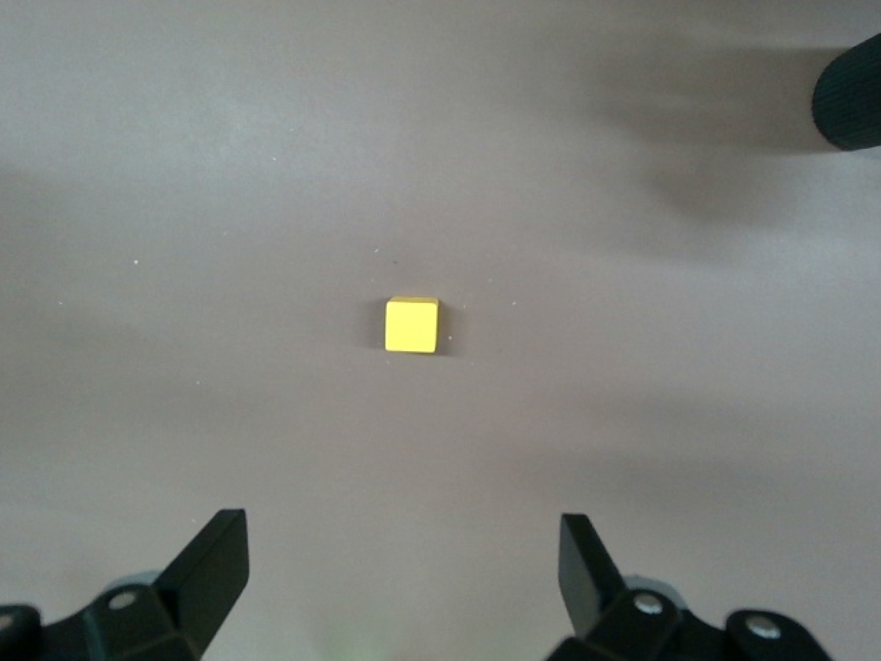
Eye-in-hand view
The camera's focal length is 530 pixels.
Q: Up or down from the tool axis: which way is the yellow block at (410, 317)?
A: Up.
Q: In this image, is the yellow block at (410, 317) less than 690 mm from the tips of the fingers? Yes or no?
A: Yes.
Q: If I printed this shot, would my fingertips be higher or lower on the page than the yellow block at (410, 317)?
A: Lower.
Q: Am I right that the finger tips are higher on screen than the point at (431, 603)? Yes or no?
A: Yes.
